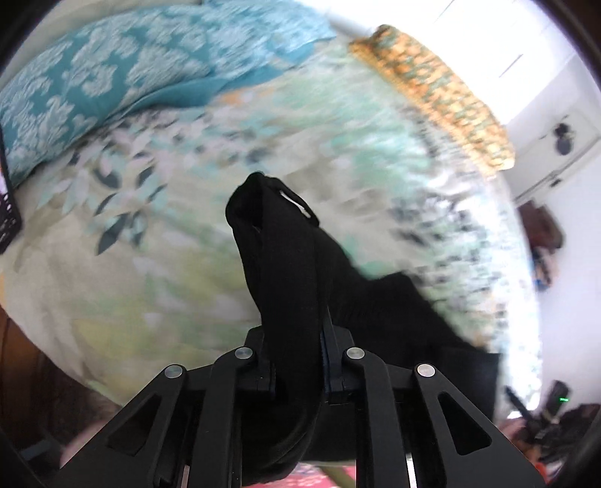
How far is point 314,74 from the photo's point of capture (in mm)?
520

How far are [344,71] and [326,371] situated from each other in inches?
34.99

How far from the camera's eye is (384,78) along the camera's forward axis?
814 mm

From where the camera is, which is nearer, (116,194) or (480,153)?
(116,194)

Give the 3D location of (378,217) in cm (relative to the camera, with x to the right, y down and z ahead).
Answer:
(13.2, -5.1, 36.2)

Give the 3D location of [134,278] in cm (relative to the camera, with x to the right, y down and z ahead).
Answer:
(-16.2, 3.0, 18.8)

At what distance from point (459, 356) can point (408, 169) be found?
0.414m

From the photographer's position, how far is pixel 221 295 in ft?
0.719

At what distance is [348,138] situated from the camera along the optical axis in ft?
1.395

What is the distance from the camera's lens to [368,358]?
7.3 cm

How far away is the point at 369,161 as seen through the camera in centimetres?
42.1

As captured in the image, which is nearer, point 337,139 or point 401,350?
point 401,350

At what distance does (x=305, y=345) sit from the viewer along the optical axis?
0.268 feet

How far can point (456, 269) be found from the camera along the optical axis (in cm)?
40.3

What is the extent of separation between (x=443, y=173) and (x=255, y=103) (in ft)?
1.781

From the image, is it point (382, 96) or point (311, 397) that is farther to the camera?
point (382, 96)

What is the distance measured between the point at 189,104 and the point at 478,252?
0.717 metres
